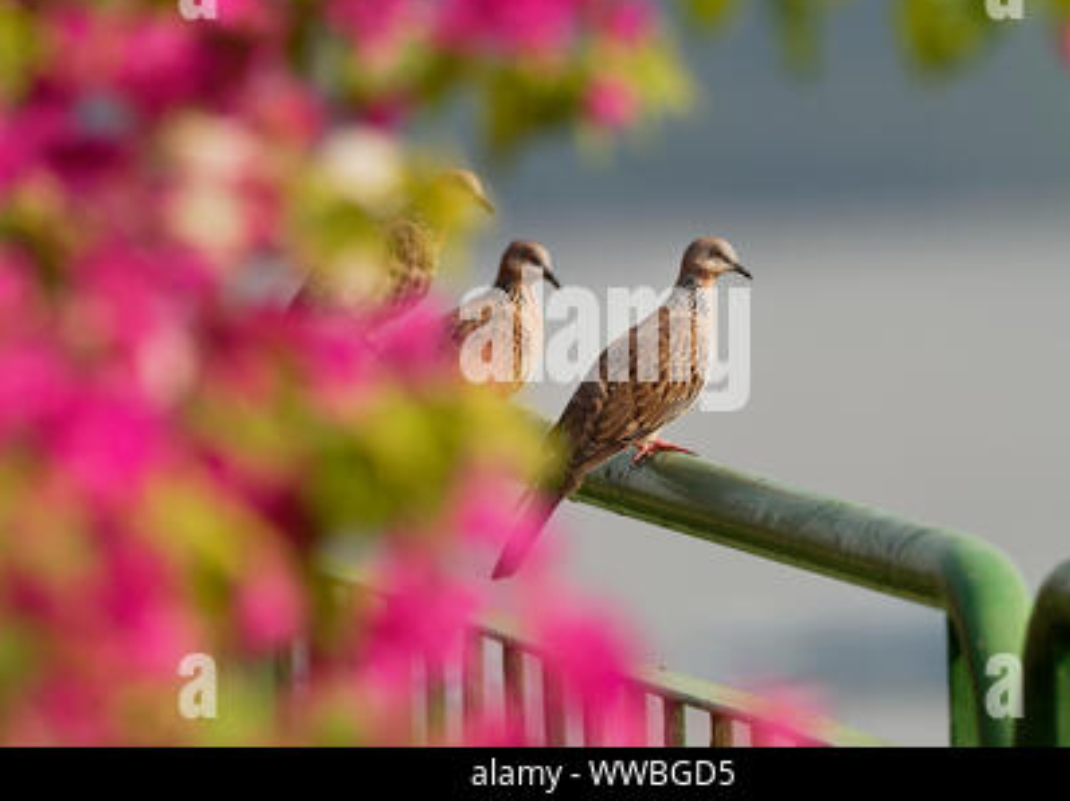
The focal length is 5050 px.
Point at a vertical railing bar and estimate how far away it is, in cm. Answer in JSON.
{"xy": [471, 681], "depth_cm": 417.1}
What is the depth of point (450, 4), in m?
2.936
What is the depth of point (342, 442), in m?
2.865
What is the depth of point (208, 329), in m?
2.873
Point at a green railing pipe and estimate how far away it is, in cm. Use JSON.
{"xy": [845, 555], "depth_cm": 376.0}
